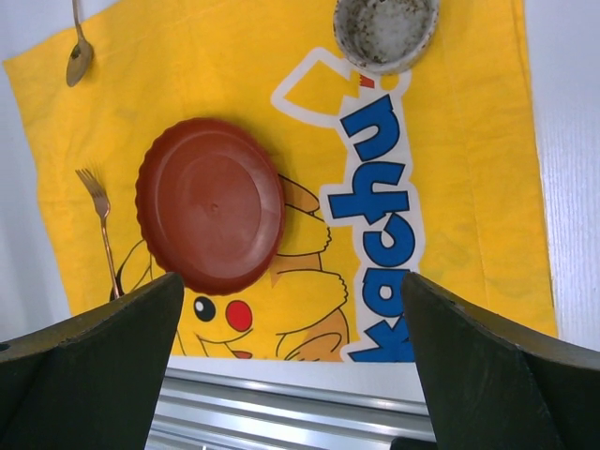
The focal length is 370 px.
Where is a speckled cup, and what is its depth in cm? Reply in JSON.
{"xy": [382, 35], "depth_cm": 28.4}
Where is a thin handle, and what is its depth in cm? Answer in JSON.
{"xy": [105, 234], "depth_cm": 44.2}
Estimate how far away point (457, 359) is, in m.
0.10
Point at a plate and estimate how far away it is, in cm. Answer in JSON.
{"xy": [209, 192], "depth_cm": 37.3}
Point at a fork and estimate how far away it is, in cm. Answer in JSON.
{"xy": [95, 187], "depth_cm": 43.2}
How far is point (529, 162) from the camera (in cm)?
26.6
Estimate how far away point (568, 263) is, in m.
0.27
